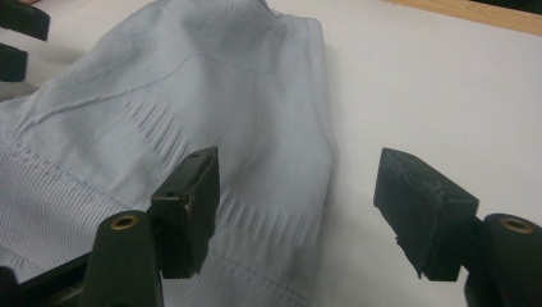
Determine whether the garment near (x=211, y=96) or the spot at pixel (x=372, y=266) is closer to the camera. spot at pixel (x=372, y=266)
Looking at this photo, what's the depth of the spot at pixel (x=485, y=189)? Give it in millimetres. 187
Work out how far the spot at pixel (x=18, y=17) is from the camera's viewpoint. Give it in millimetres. 220
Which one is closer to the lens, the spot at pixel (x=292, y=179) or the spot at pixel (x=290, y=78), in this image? spot at pixel (x=292, y=179)
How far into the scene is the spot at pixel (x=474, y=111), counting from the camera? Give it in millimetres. 229
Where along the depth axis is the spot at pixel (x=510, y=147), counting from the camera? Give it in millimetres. 207
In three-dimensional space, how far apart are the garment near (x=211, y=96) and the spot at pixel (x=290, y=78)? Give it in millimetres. 74
